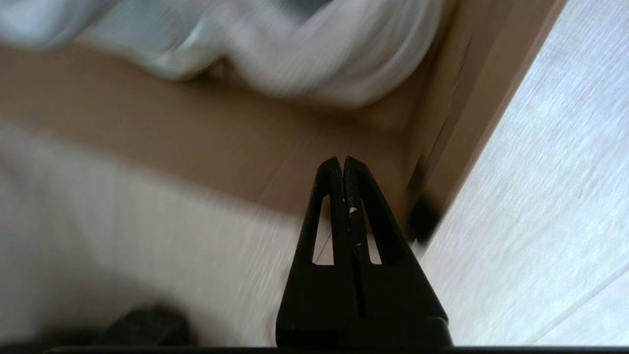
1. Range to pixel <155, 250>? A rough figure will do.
I'd estimate 31 cm.
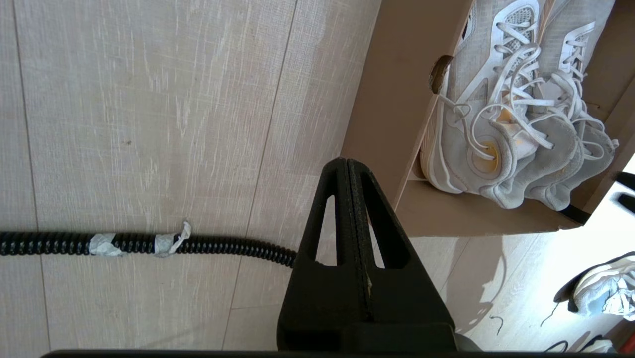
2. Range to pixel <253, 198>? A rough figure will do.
I'd estimate 37 cm.
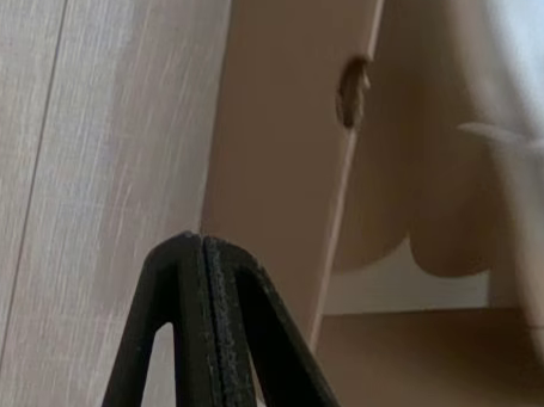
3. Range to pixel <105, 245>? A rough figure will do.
I'd estimate 41 cm.
